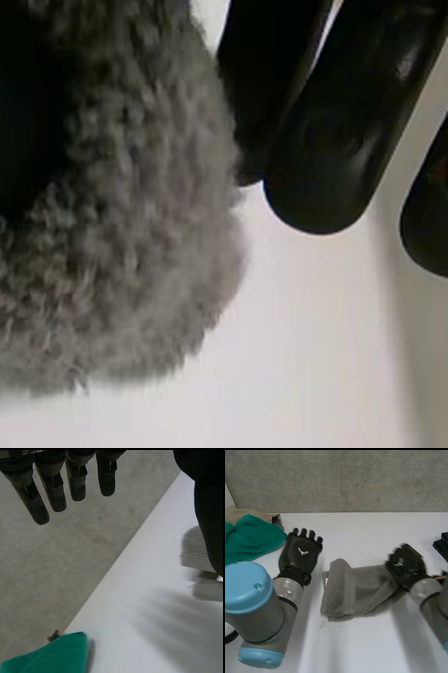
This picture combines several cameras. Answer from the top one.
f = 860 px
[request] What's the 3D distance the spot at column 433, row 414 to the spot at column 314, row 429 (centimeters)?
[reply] 21.7 cm.
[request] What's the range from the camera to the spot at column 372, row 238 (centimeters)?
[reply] 66.0 cm.
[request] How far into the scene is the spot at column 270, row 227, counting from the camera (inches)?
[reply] 18.5 in.
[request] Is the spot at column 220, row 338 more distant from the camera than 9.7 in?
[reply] Yes.
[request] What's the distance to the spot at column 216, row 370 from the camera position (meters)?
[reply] 0.383 m.
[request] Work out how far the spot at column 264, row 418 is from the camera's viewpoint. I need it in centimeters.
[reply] 41.9 cm.
